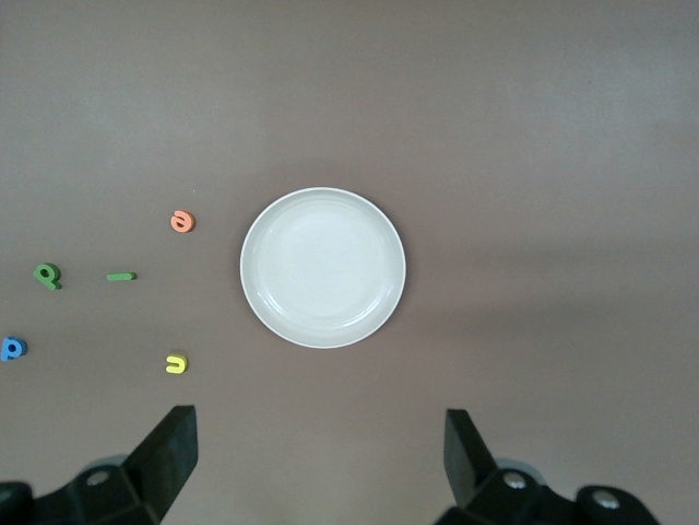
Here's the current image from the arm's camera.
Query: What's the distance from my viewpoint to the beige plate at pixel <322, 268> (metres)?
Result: 0.528 metres
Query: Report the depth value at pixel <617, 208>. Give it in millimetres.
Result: 512 millimetres
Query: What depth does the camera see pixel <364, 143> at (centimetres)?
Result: 50.0 centimetres
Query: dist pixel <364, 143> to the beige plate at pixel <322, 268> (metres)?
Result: 0.159 metres
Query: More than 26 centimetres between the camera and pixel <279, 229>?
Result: Yes
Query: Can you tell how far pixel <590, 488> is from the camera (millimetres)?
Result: 99 millimetres
